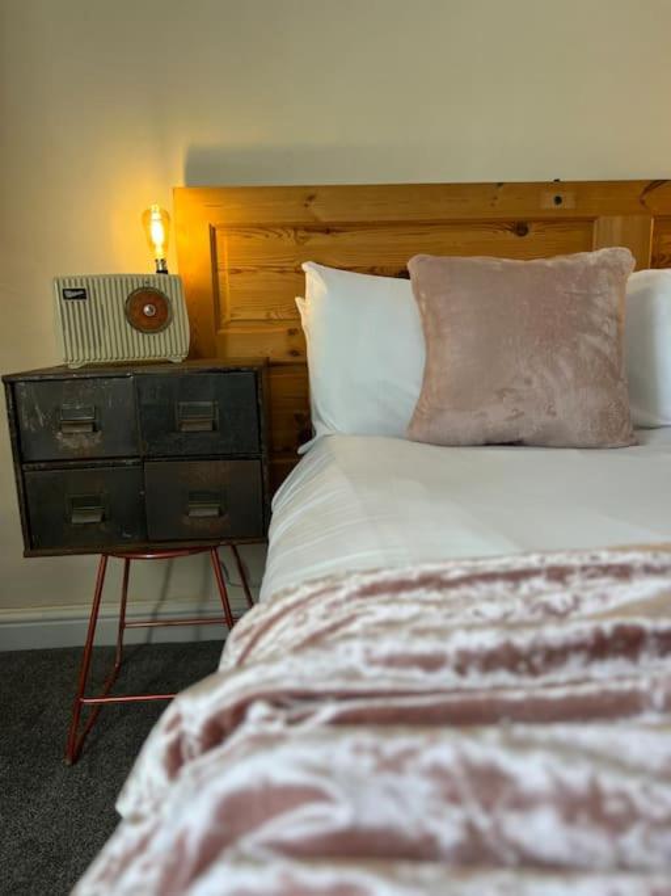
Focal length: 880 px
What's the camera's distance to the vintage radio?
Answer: Estimated at 2.08 m.
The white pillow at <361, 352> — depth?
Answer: Estimated at 2.03 m.
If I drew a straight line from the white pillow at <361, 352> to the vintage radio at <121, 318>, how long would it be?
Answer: Approximately 0.57 m.
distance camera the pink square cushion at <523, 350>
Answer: Maybe 1.84 m.
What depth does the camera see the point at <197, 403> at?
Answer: Its depth is about 1.99 m.
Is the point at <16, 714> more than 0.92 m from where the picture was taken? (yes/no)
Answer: yes
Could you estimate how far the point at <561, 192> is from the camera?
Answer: The camera is 2.29 m from the point at <561, 192>.
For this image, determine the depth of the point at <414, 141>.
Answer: Its depth is about 2.32 m.
